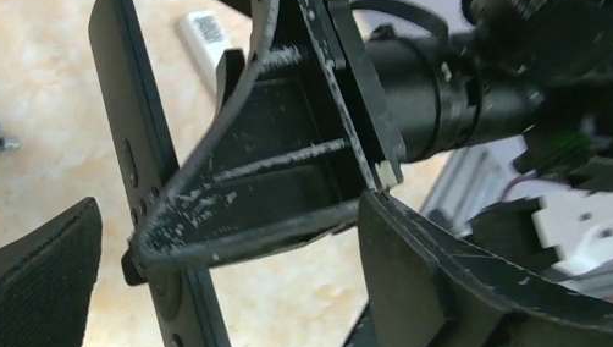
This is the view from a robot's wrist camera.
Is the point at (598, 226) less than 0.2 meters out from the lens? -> no
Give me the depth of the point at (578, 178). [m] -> 0.272 meters
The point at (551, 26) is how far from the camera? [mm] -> 203 millimeters
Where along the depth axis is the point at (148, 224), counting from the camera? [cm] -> 16.3 centimeters
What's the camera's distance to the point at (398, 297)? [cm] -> 12.3 centimeters
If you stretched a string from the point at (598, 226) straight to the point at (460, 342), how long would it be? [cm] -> 43.1 centimeters
